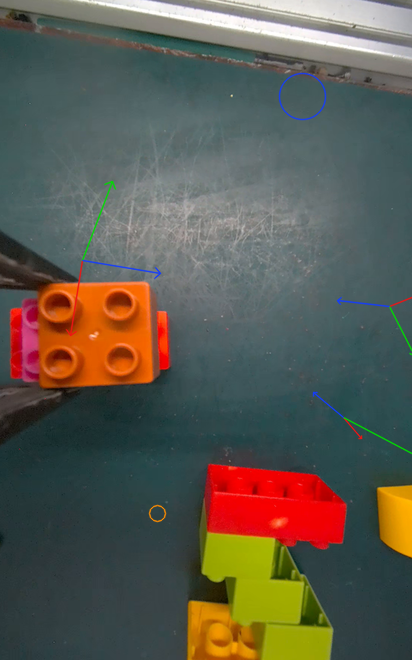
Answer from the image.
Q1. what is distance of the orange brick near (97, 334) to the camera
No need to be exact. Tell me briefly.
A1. The depth is 79mm.

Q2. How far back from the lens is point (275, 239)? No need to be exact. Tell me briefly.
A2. About 166mm from the camera.

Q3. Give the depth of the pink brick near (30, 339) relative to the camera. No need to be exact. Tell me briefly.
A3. Its depth is about 88mm.

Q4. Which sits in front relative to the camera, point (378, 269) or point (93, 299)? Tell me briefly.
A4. Point (93, 299) sits closer.

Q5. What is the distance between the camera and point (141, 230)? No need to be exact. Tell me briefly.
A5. Maybe 159mm.

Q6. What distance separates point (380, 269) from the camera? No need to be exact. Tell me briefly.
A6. Somewhere near 170mm.

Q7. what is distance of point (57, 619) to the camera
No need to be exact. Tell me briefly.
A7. Estimated at 145mm.

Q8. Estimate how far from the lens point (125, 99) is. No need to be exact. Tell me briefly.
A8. Estimated at 163mm.

